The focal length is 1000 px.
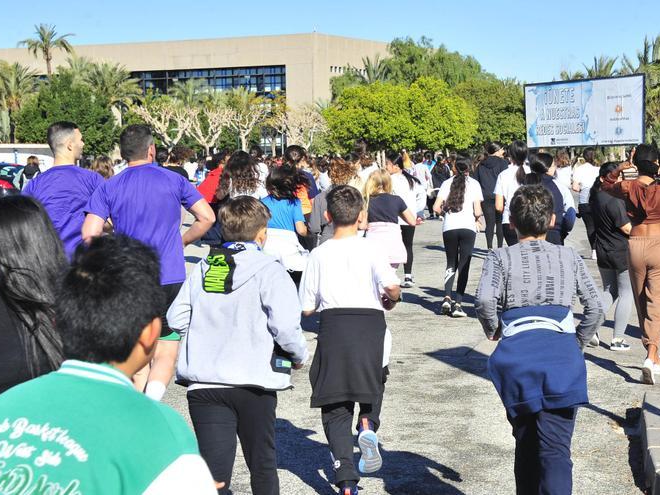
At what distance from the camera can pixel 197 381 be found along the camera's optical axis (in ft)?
15.3

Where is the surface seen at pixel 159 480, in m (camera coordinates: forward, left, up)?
(1.97, 0.34, -0.46)

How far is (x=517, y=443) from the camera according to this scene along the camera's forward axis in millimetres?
4901

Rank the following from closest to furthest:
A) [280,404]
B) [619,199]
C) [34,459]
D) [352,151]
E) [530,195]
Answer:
1. [34,459]
2. [530,195]
3. [280,404]
4. [619,199]
5. [352,151]

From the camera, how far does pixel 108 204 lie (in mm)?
6493

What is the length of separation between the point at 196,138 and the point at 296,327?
7553 cm

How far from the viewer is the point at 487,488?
5.78 meters

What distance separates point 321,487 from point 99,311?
3866mm

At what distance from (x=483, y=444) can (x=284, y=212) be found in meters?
3.02

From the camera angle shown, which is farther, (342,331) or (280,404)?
(280,404)

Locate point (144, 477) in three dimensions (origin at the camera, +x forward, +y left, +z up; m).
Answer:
(1.97, 0.37, -0.45)

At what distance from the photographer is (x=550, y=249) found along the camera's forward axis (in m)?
4.92

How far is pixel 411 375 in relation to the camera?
8.62 metres

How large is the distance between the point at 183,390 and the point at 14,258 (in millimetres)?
4949

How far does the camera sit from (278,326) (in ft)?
15.2

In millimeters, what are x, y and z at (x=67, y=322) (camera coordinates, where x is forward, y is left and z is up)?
(2256, 593, -169)

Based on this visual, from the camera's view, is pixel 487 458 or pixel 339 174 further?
pixel 339 174

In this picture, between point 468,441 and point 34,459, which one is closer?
point 34,459

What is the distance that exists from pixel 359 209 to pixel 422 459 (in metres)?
1.72

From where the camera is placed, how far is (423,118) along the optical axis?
6521 centimetres

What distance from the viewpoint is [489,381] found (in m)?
8.34

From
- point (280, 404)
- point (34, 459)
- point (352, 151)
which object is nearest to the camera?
point (34, 459)

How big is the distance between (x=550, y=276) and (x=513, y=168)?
6.93 meters
